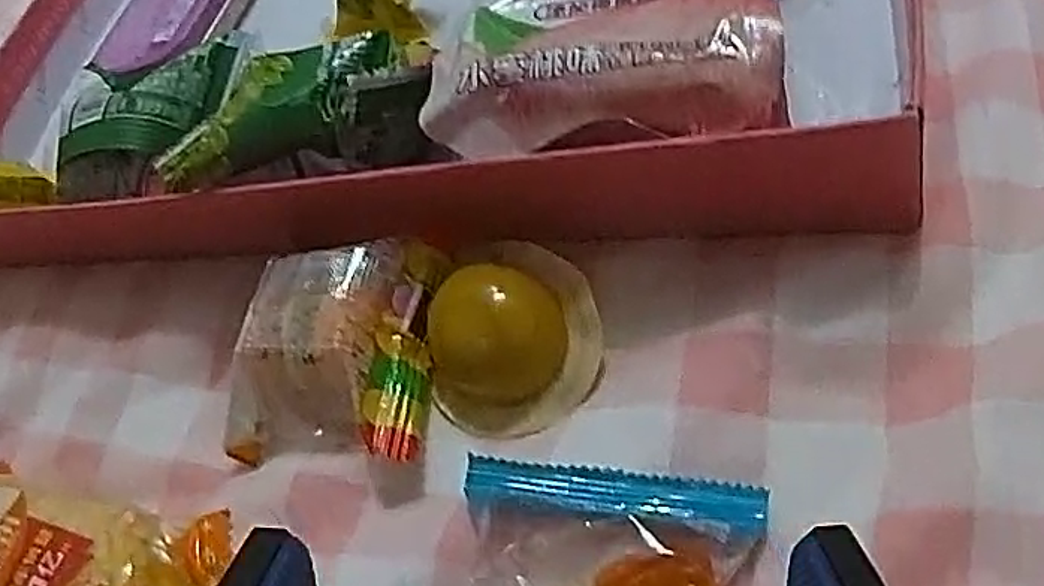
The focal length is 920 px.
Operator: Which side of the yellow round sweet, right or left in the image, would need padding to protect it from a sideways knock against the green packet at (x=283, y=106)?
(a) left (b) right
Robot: (a) left
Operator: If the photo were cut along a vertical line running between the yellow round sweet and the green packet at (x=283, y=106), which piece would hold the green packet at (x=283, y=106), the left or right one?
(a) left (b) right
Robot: (a) left
